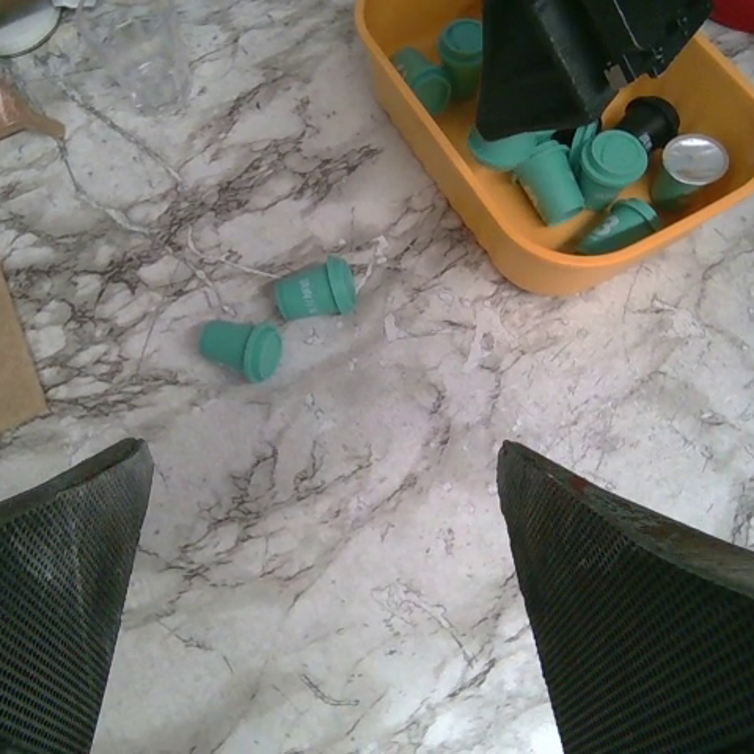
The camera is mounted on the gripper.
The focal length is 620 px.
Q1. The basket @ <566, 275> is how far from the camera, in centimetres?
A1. 32.6 cm

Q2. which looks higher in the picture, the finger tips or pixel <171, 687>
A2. the finger tips

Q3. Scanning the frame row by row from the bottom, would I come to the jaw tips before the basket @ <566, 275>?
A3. yes

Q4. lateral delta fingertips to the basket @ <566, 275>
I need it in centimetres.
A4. right: 13.3 cm

